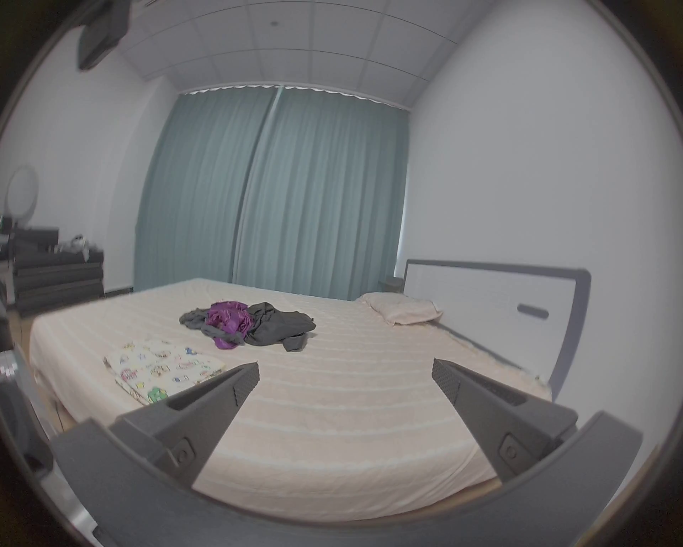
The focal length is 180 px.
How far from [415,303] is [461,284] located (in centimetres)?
34.8

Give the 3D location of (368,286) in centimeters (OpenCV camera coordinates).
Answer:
(30.6, 14.1, 207.0)

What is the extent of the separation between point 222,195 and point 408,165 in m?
2.167

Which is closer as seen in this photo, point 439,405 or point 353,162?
point 439,405

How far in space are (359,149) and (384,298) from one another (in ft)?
5.513

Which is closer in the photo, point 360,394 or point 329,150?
point 360,394

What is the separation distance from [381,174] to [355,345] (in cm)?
190.5

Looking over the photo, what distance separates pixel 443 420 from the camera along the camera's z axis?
0.344 m

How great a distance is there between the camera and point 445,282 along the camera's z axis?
3.802 ft

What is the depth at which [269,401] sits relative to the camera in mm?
363

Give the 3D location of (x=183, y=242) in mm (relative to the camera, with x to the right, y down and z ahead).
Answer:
(-1806, -364, 1702)

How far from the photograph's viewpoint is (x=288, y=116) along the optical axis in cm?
171.8

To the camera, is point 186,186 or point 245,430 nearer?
point 245,430

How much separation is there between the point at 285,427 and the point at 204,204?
2.256 metres

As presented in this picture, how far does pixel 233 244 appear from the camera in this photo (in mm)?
1789

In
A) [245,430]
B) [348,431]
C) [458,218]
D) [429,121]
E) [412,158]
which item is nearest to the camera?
[245,430]

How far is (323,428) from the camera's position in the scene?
31.5 centimetres

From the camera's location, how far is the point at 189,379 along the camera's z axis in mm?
306

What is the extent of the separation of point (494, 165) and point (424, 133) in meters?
1.192

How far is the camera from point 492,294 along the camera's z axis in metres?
0.768

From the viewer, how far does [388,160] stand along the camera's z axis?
1928 millimetres

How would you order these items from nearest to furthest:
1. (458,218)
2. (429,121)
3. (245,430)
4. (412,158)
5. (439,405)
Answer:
(245,430), (439,405), (458,218), (429,121), (412,158)

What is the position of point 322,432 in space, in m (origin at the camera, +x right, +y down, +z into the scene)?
(-0.038, 0.321, 0.304)
